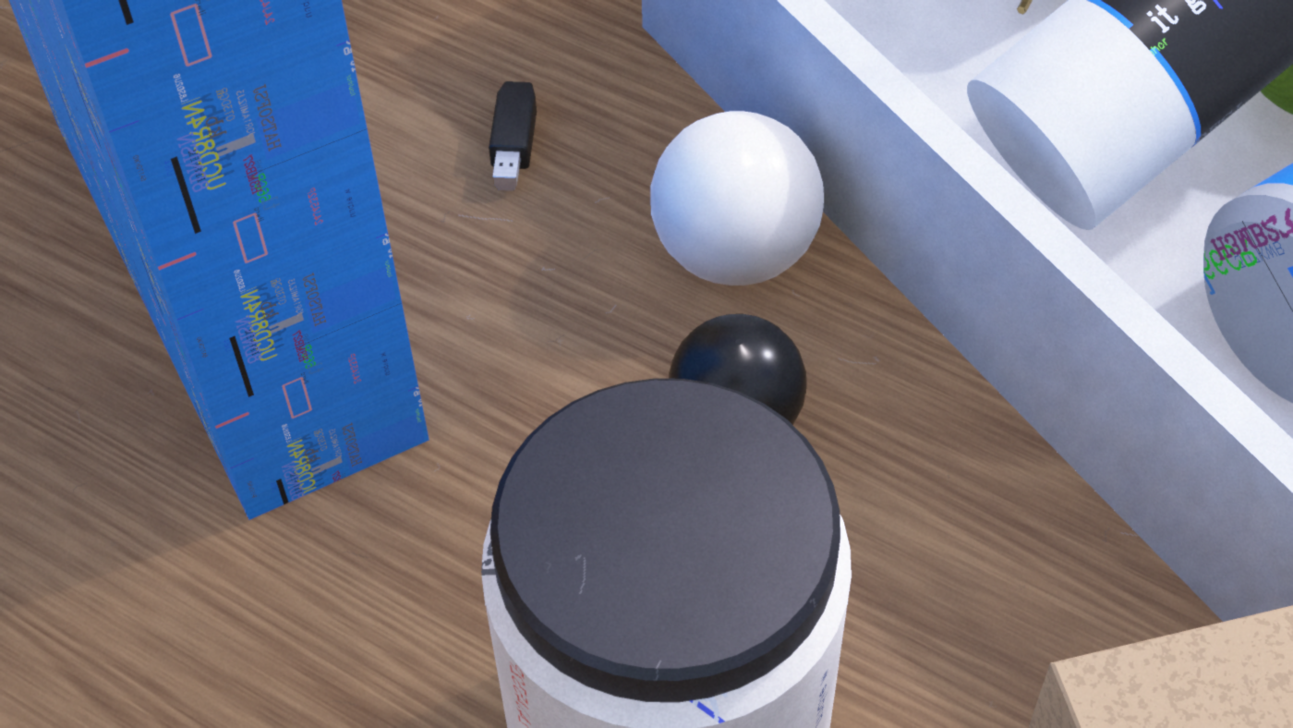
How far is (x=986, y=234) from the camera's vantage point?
0.576 metres

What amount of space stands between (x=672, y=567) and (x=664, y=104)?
0.951ft

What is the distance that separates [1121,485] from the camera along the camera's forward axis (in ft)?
1.903

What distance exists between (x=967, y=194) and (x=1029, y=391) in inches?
2.71

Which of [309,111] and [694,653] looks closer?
[694,653]

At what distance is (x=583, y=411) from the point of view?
0.465 metres

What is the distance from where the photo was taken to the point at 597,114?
69.1 cm

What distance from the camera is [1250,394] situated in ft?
2.007

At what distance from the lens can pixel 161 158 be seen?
46.4 cm

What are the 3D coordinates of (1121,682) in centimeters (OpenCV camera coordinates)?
(11.6, 7.8, 47.0)

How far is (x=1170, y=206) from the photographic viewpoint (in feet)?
2.156

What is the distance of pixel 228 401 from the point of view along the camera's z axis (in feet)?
1.790

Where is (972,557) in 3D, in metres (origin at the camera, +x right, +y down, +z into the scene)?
(0.099, 0.059, 0.582)

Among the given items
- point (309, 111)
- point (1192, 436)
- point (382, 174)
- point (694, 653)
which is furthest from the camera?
point (382, 174)

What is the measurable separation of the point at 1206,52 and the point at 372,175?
9.92 inches

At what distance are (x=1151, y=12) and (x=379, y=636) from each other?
11.63 inches

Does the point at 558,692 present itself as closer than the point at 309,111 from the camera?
Yes
